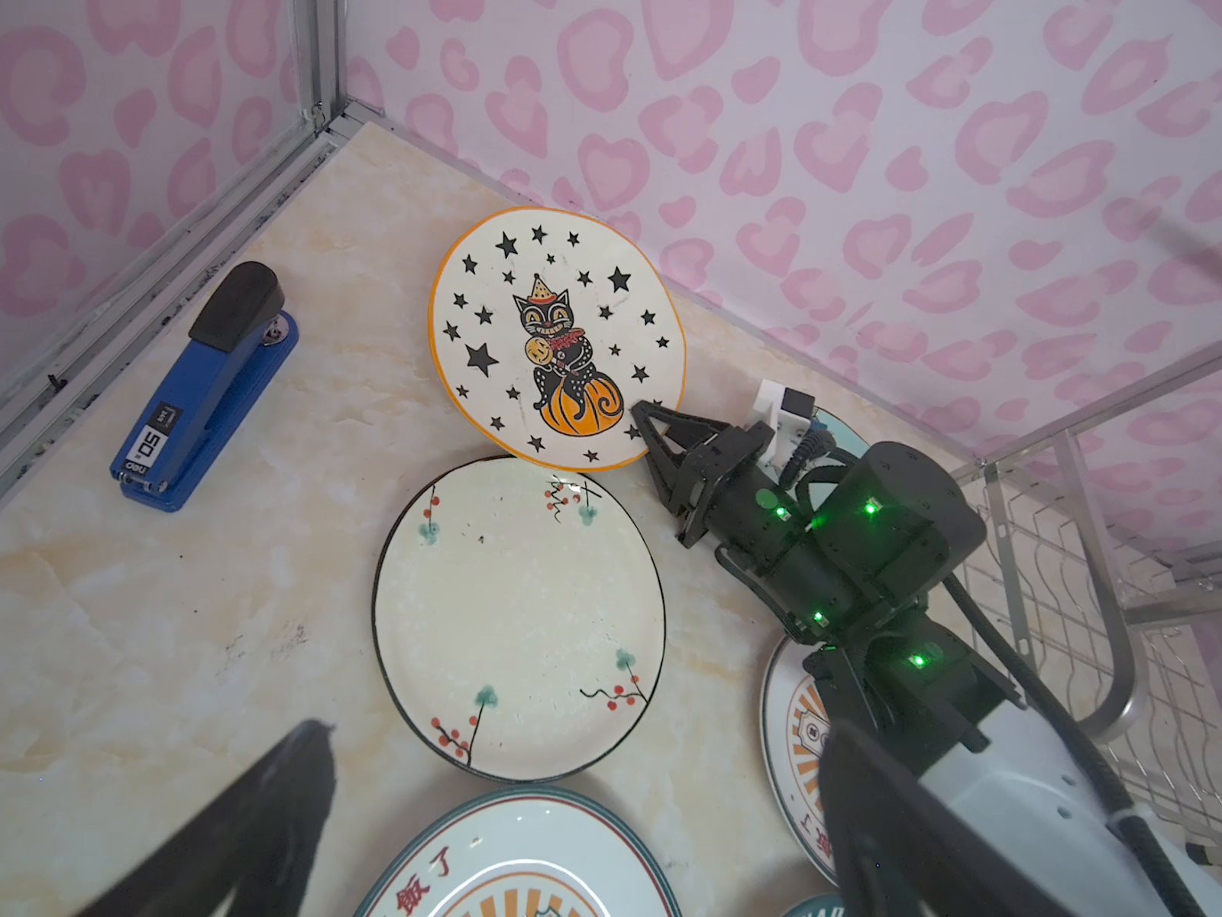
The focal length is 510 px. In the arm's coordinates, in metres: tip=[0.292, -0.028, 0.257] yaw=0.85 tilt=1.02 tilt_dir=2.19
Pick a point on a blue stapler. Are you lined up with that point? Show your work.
Blue stapler: at (206, 388)
Spot straight below the gripper: (412, 767)
Gap right in the picture ≈ -0.148 m
Gap up in the picture ≈ 0.182 m
Picture right, in the arm's axes = (cos(yaw), sin(yaw)) = (cos(0.85), sin(0.85)) = (0.660, 0.751)
Picture up, in the arm's axes = (-sin(yaw), cos(yaw)) = (-0.751, 0.660)
Move = gap right × picture right + gap up × picture up = -0.148 × (0.660, 0.751) + 0.182 × (-0.751, 0.660) = (-0.234, 0.009) m
Target = tip + move = (0.292, -0.028) + (-0.234, 0.009) = (0.058, -0.019) m
Distance to move = √((-0.234)² + 0.009²) = 0.234 m
Lined up (within 0.02 m)? 0.234 ≥ 0.02, so no
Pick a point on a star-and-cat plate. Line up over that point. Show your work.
Star-and-cat plate: at (554, 337)
Spot straight below the gripper: (412, 767)
Gap right in the picture ≈ 0.069 m
Gap up in the picture ≈ 0.295 m
Picture right, in the arm's axes = (cos(yaw), sin(yaw)) = (cos(0.85), sin(0.85)) = (0.660, 0.751)
Picture up, in the arm's axes = (-sin(yaw), cos(yaw)) = (-0.751, 0.660)
Move = gap right × picture right + gap up × picture up = 0.069 × (0.660, 0.751) + 0.295 × (-0.751, 0.660) = (-0.176, 0.247) m
Target = tip + move = (0.292, -0.028) + (-0.176, 0.247) = (0.116, 0.219) m
Distance to move = √((-0.176)² + 0.247²) = 0.303 m
Lined up to begin with (within 0.02 m)? 0.303 ≥ 0.02, so no
